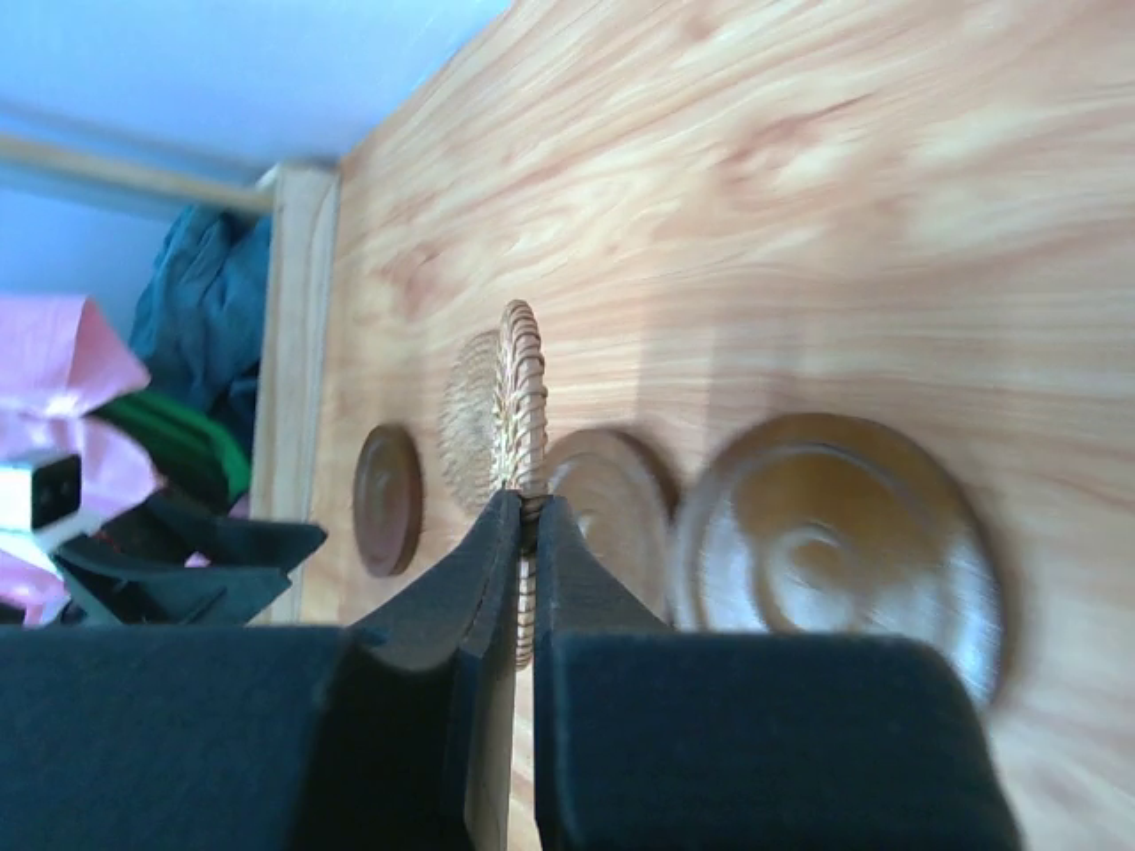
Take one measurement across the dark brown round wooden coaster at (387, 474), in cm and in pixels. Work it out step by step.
Real size: about 10.5 cm
Edges: (388, 426), (388, 575)
Apparent size = 575 - 426 = 149 px
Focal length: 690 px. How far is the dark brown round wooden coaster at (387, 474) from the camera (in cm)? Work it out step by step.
Depth = focal length * real size / apparent size = 690 * 10.5 / 149 = 48.6 cm
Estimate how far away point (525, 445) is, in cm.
14.8
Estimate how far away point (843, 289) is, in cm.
21.8
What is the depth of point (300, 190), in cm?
65.1
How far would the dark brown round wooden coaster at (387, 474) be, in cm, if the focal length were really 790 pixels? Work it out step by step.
Depth = focal length * real size / apparent size = 790 * 10.5 / 149 = 55.7 cm
